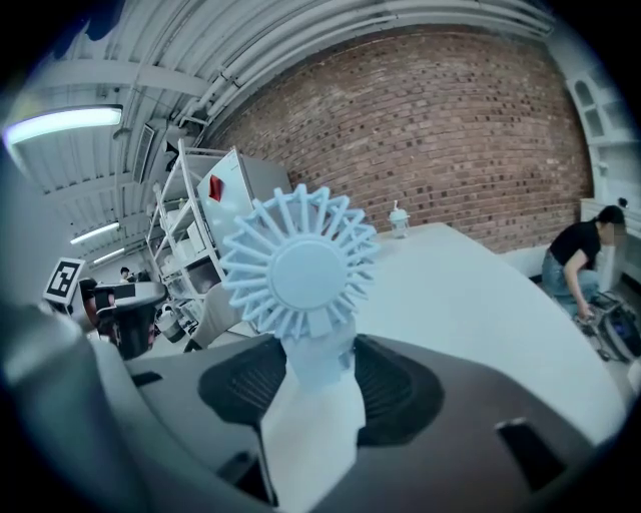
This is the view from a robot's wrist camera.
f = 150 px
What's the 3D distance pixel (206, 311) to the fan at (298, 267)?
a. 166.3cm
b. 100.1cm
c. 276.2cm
b. 100.1cm
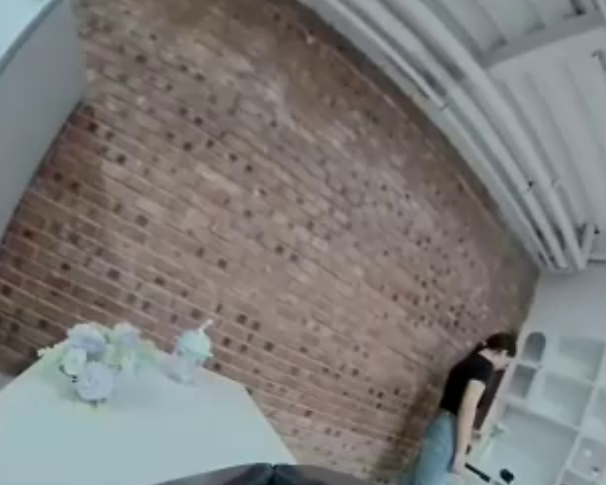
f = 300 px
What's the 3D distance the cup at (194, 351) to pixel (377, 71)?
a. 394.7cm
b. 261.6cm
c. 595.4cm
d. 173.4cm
d. 173.4cm
